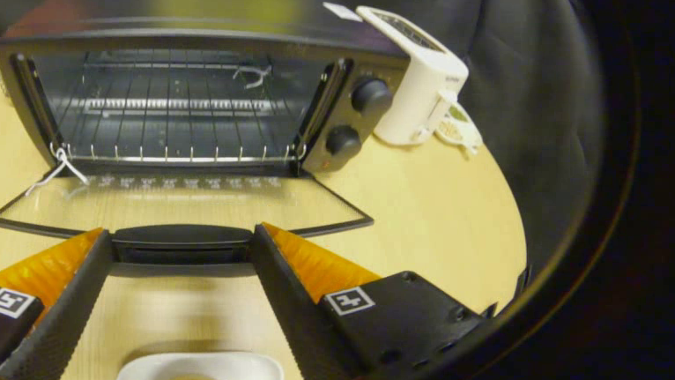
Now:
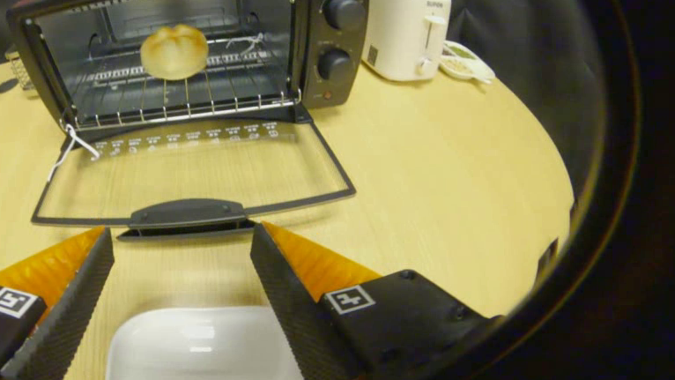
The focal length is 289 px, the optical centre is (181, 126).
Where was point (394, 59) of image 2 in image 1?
[394, 125]
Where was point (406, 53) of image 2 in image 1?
[408, 121]
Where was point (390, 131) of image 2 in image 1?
[373, 198]
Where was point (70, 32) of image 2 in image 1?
[65, 56]
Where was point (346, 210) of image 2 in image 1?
hidden
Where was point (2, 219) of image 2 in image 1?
out of view
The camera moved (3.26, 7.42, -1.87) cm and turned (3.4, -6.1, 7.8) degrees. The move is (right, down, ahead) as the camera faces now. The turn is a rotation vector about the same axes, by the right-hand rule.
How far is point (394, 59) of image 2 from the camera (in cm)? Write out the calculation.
Match in image 1: (394, 125)
Lens distortion: too large to triangulate
Depth: about 31.0 cm
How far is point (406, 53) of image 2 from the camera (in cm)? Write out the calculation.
Match in image 1: (408, 121)
Lens distortion: too large to triangulate
Depth: about 29.2 cm
